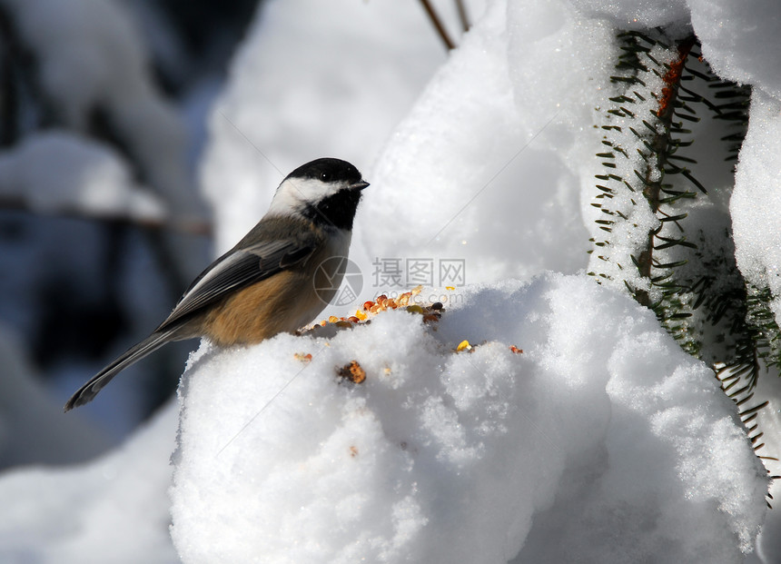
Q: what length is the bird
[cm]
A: 12.5 cm
